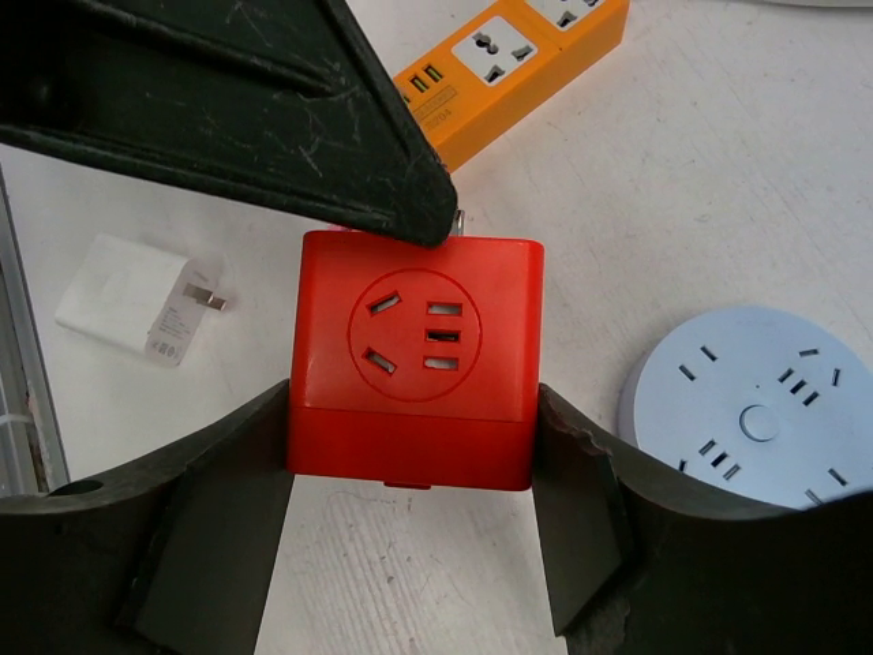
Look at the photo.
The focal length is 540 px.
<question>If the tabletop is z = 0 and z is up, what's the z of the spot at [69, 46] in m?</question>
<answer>roughly 0.194 m</answer>
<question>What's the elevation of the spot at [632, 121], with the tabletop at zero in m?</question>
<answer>roughly 0.000 m</answer>
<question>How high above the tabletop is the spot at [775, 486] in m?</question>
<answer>roughly 0.029 m</answer>
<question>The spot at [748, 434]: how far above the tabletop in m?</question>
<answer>roughly 0.030 m</answer>
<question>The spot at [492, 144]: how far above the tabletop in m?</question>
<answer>roughly 0.000 m</answer>
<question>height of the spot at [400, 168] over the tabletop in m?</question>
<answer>roughly 0.168 m</answer>
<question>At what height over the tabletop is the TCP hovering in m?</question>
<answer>roughly 0.112 m</answer>
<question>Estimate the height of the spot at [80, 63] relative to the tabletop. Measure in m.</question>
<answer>roughly 0.192 m</answer>
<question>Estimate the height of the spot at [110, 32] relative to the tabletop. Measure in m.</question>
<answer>roughly 0.194 m</answer>
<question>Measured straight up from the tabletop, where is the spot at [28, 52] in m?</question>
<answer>roughly 0.198 m</answer>
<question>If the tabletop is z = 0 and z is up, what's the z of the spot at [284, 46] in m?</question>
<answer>roughly 0.185 m</answer>
